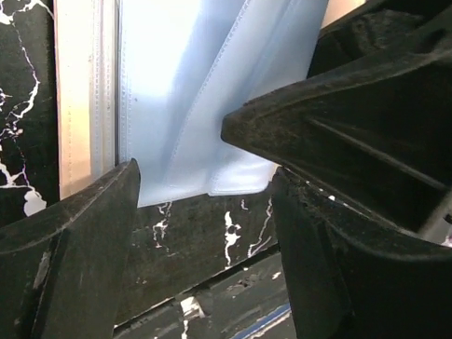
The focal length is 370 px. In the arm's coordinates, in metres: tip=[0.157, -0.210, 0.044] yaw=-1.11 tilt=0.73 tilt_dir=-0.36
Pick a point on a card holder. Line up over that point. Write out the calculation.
Card holder: at (175, 17)
Where the gripper would land: (182, 156)
Gap right in the image ≈ -0.001 m
Gap up in the image ≈ 0.059 m
Image right, in the arm's axes = (cos(yaw), sin(yaw)) = (cos(-1.11), sin(-1.11)) = (0.445, -0.896)
Image up, in the arm's axes = (-sin(yaw), cos(yaw)) = (0.896, 0.445)
Move = gap right × image right + gap up × image up = -0.001 × (0.445, -0.896) + 0.059 × (0.896, 0.445) = (0.052, 0.027) m
Target = tip + move = (0.157, -0.210) + (0.052, 0.027) = (0.209, -0.183) m
Distance to move = √(0.052² + 0.027²) = 0.059 m
Lined up already (within 0.02 m)? 0.059 ≥ 0.02, so no
